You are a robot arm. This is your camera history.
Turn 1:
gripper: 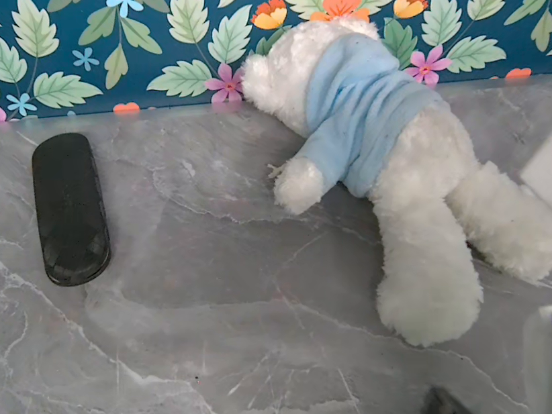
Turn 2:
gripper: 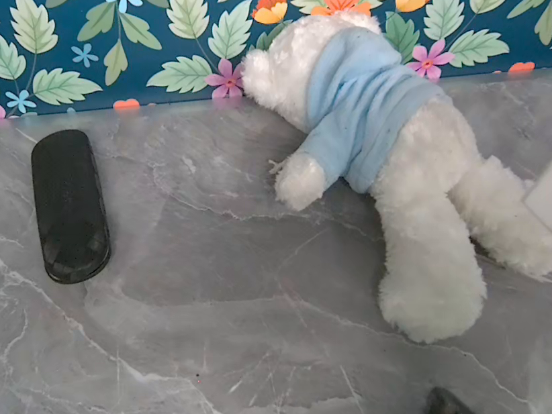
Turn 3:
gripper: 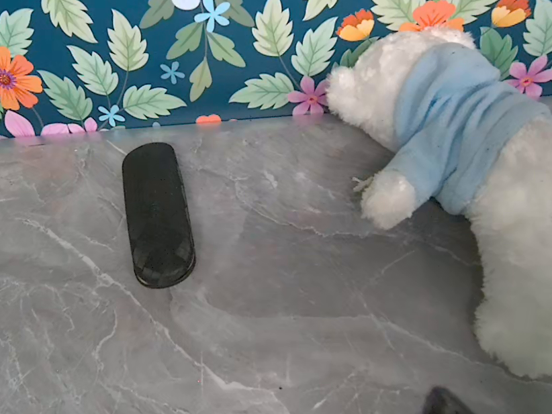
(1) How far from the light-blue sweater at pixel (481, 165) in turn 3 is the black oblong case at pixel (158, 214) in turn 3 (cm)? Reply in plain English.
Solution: About 27.6 cm apart.
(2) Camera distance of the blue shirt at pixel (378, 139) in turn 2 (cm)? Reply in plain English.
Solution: I'd say 37.0 cm.
